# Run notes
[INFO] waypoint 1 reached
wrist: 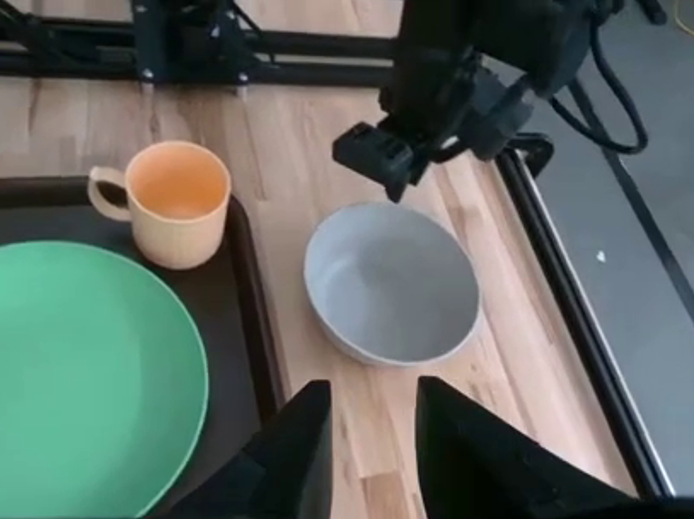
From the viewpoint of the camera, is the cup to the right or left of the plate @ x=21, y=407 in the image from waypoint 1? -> right
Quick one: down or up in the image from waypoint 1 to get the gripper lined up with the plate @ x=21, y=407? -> down
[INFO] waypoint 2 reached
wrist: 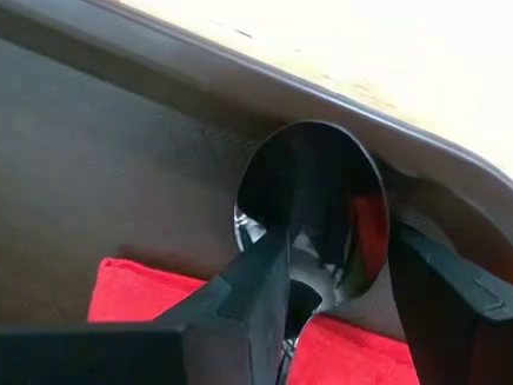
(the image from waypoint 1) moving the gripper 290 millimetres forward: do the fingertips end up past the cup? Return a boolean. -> false
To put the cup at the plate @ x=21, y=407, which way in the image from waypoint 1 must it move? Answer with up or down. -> down
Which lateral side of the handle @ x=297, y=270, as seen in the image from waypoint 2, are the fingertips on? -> right
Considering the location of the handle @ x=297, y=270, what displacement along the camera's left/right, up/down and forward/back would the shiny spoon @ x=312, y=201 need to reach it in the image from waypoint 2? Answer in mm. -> left 4 / down 18 / forward 3
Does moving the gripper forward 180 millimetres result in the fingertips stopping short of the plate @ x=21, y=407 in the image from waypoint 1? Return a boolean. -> true
